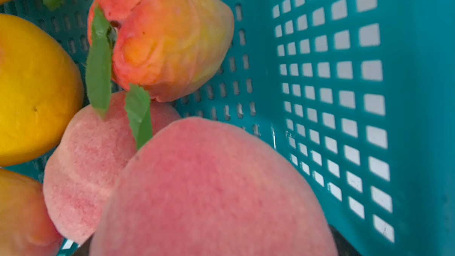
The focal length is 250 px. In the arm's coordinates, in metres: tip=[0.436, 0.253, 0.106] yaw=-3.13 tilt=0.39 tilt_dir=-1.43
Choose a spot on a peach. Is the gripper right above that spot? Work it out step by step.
Peach: at (212, 245)
Going straight down, the gripper lands at: (222, 167)
Error right in the picture: about 0.000 m
Error up in the picture: about 0.021 m, after correcting for the viewing angle (in raw pixels, the point is below the landing spot)
Picture right, in the arm's axes = (cos(yaw), sin(yaw)) = (cos(-3.13), sin(-3.13)) = (-1.000, -0.012)
Picture up, in the arm's axes = (-sin(yaw), cos(yaw)) = (0.012, -1.000)
Move = error right * picture right + error up * picture up = 0.000 * (-1.000, -0.012) + 0.021 * (0.012, -1.000) = (0.000, -0.021) m
Target = tip + move = (0.436, 0.253) + (0.000, -0.021) = (0.436, 0.232) m
Distance to move = sqrt(0.000^2 + (-0.021)^2) = 0.021 m
Lined up (within 0.02 m)? 0.021 >= 0.02, so no
